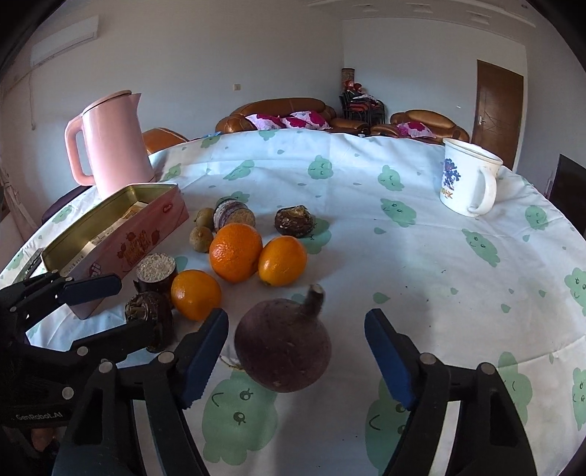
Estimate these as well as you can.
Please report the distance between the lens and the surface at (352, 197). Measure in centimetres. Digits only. 29.9
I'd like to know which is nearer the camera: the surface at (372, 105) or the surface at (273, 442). surface at (273, 442)
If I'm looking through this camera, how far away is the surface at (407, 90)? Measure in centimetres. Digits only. 304.6
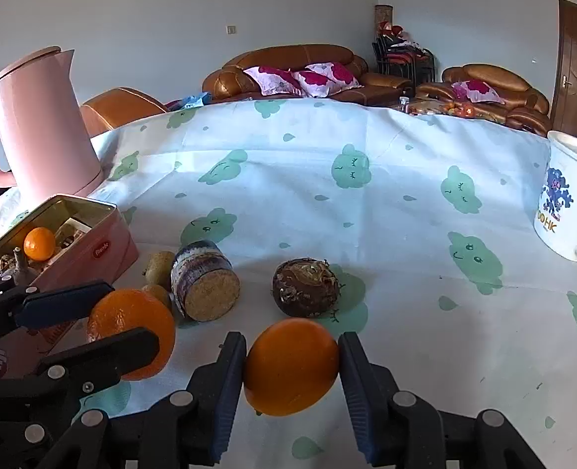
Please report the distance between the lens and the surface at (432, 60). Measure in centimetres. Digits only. 326.2
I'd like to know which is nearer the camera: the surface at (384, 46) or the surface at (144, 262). surface at (144, 262)
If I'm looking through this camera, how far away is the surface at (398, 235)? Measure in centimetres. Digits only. 23.1
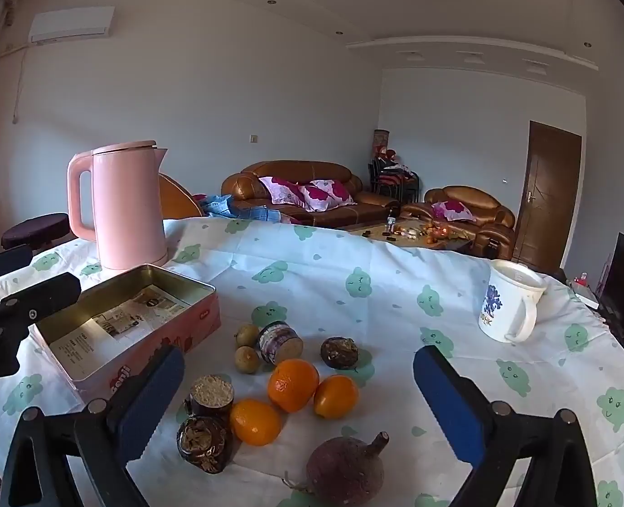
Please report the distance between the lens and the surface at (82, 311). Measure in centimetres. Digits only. 26.1
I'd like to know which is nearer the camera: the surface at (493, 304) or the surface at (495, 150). surface at (493, 304)
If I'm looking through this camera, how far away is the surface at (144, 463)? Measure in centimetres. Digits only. 13.3
